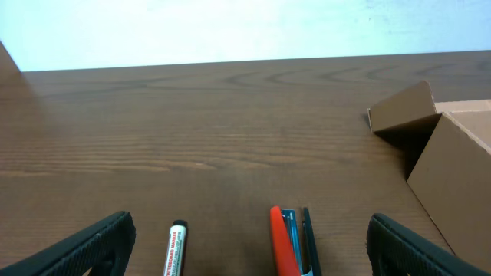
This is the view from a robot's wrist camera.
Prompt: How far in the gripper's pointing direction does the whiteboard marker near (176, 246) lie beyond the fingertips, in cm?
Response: 9.4 cm.

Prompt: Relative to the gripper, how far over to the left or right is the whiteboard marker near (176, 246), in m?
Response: Left by 0.066 m.

